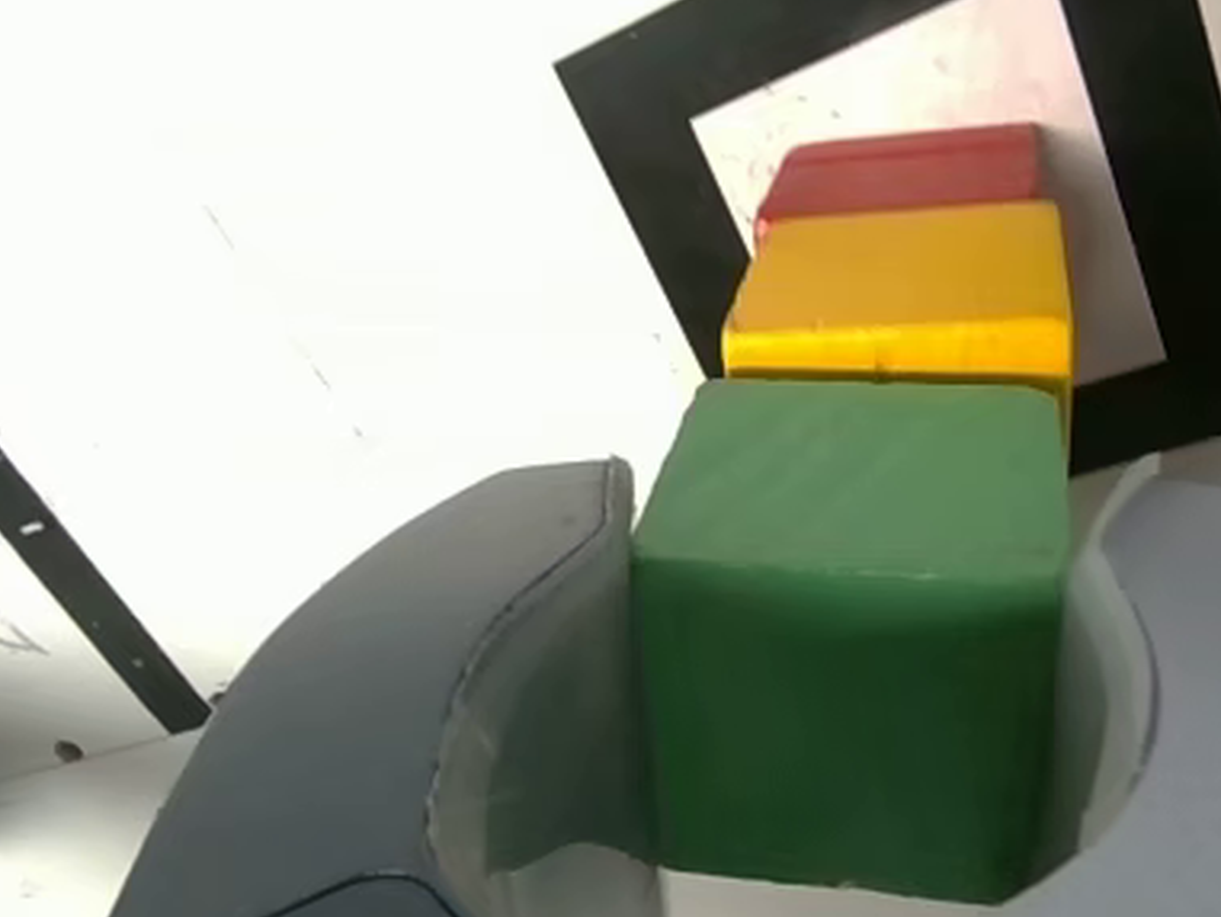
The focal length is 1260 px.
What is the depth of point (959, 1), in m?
0.194
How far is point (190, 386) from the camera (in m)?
0.274
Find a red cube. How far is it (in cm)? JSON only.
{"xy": [908, 171], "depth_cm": 19.2}
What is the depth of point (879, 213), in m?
0.176
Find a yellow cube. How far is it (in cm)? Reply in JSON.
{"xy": [902, 299], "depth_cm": 15.1}
